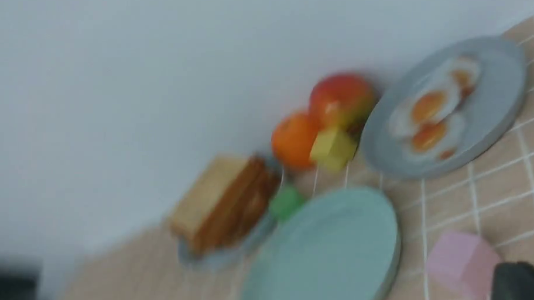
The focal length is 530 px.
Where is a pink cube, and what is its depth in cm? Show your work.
Position in the image: (463, 260)
Edge pixels: (451, 289), (477, 236)
Size in the image = √((477 − 451)² + (289 − 236)²) = 59 px
Actual size ≈ 4.5 cm
Depth = focal length × actual size / size in the image = 530 × 4.5 / 59 = 40.4 cm
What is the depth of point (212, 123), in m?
0.73
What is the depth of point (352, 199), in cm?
53.3
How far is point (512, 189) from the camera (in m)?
0.43
